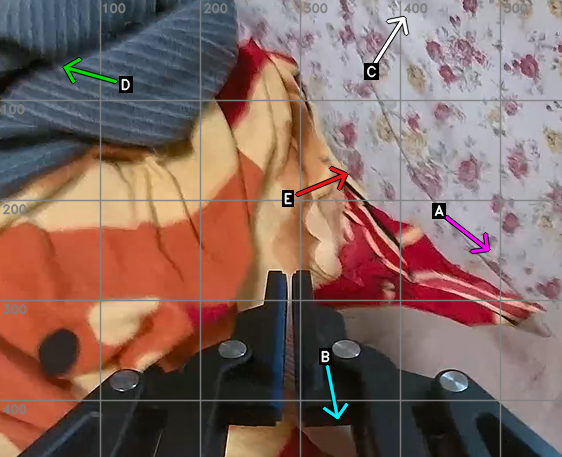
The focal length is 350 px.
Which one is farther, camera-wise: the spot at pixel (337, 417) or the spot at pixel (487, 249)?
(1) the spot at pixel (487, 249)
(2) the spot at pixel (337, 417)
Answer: (1) the spot at pixel (487, 249)
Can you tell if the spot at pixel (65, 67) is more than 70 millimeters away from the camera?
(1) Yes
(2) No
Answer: (1) Yes
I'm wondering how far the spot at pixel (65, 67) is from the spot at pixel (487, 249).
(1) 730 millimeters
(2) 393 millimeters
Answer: (2) 393 millimeters
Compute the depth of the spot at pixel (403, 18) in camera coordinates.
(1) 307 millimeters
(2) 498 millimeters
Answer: (1) 307 millimeters
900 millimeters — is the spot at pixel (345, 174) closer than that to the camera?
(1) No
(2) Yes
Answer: (2) Yes
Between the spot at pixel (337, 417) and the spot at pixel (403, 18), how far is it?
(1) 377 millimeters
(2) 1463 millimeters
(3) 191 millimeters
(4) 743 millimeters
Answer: (1) 377 millimeters
